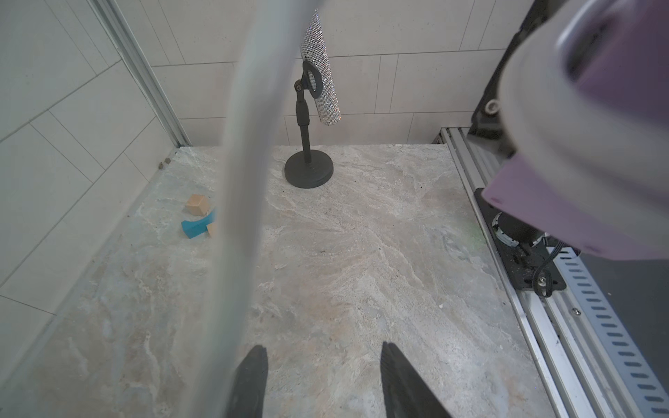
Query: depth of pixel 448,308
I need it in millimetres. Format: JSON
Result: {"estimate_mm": 349}
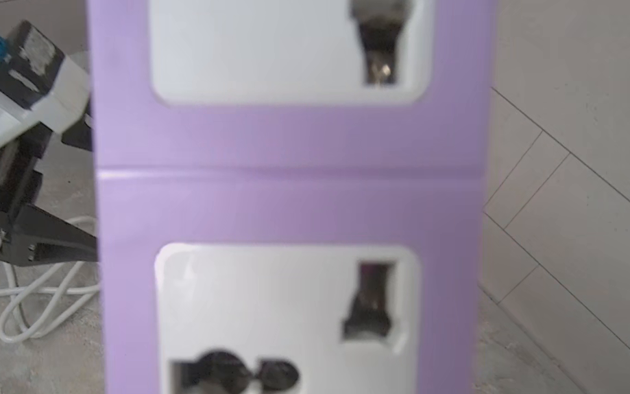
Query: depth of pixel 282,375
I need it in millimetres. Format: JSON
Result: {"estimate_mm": 63}
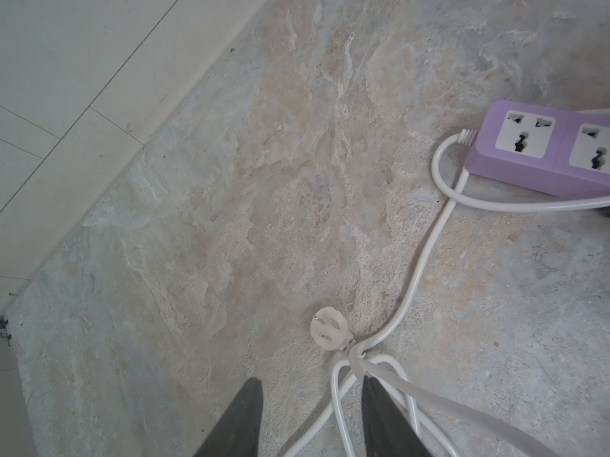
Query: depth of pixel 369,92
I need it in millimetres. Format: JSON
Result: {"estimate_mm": 302}
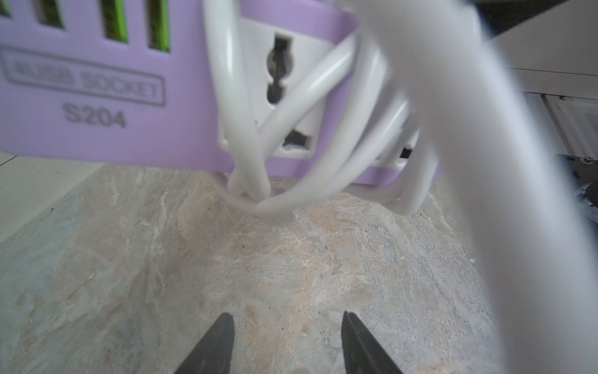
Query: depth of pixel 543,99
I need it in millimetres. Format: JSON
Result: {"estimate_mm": 483}
